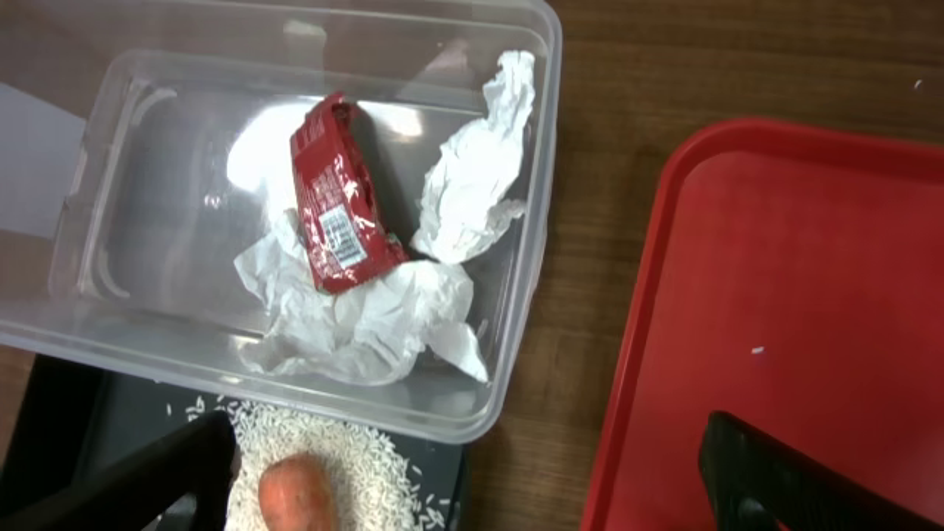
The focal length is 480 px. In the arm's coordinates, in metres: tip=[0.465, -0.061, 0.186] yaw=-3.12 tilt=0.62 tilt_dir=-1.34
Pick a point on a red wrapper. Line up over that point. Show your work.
Red wrapper: at (356, 251)
Spot straight below the gripper: (502, 390)
Error right in the picture ≈ -0.086 m
Error up in the picture ≈ 0.066 m
Picture right, in the arm's axes = (cos(yaw), sin(yaw)) = (cos(-3.12), sin(-3.12)) = (-1.000, -0.022)
Picture up, in the arm's axes = (-sin(yaw), cos(yaw)) = (0.022, -1.000)
Move = error right × picture right + error up × picture up = -0.086 × (-1.000, -0.022) + 0.066 × (0.022, -1.000) = (0.087, -0.064) m
New position = tip + move = (0.465, -0.061) + (0.087, -0.064) = (0.552, -0.125) m
Distance to move = √(0.087² + (-0.064)²) = 0.108 m
Lined up to begin with (within 0.02 m)? 0.108 ≥ 0.02, so no
